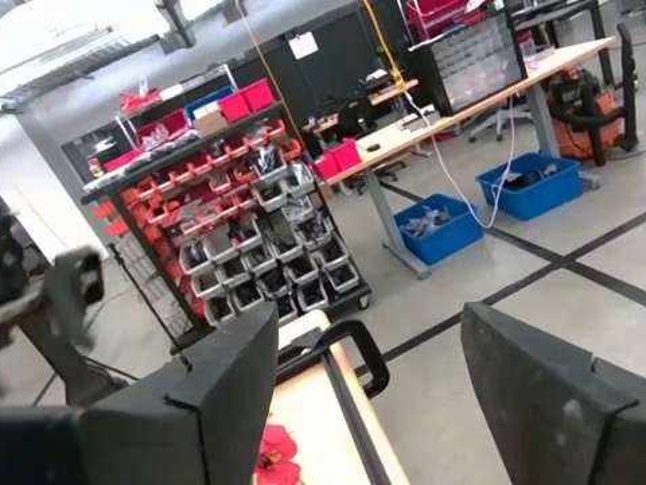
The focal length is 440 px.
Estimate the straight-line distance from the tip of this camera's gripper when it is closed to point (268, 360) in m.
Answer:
0.03

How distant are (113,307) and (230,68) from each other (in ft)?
9.12

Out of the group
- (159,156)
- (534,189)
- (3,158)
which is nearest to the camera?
(159,156)

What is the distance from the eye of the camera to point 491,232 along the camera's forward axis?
264.8 centimetres

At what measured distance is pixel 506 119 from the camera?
168.59 inches

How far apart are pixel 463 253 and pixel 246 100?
1497mm

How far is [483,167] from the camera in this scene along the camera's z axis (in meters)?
3.52

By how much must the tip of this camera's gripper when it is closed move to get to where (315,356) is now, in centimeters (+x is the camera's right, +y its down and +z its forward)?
(-2.4, 17.5, 62.9)

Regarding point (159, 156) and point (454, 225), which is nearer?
point (159, 156)

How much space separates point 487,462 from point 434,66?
1.83 metres

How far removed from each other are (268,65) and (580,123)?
314.0 centimetres

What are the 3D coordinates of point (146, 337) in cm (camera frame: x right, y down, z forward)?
(-139.6, 74.8, 341.0)

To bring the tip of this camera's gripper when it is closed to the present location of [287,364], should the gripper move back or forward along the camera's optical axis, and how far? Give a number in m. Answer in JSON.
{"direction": "forward", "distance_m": 0.644}

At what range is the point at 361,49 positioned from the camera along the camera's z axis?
4676 millimetres

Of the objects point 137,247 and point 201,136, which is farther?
point 137,247

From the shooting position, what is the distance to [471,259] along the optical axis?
8.150 ft

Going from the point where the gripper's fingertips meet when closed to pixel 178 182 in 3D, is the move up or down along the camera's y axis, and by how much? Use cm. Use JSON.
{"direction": "up", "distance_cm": 32.4}

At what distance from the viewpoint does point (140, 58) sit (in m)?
4.69

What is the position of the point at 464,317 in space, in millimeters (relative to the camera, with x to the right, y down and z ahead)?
(34, 18, 104)

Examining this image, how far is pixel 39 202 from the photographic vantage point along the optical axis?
16.210ft

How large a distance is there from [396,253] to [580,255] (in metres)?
1.07

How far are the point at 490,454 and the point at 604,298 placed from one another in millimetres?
861

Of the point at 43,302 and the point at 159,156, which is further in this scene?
the point at 159,156

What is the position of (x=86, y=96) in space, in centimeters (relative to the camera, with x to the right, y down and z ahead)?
(-259.1, -160.2, 473.7)

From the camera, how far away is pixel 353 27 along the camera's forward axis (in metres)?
4.63

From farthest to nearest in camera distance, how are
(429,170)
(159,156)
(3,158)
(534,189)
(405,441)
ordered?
(3,158)
(429,170)
(534,189)
(159,156)
(405,441)

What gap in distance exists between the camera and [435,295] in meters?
2.31
